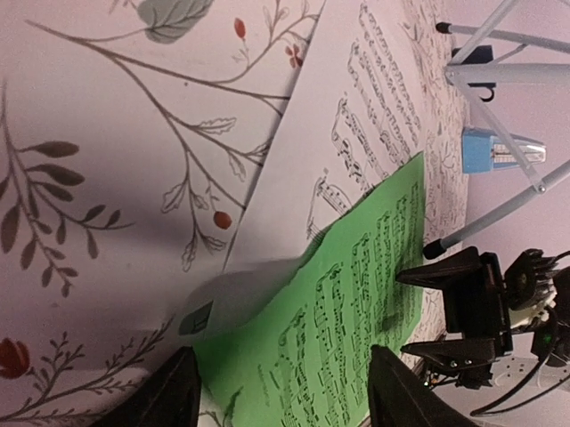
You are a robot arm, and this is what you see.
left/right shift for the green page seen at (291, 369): Right by 0.4 cm.
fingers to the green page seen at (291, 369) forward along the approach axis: 3.0 cm.
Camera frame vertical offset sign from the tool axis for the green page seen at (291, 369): Down.
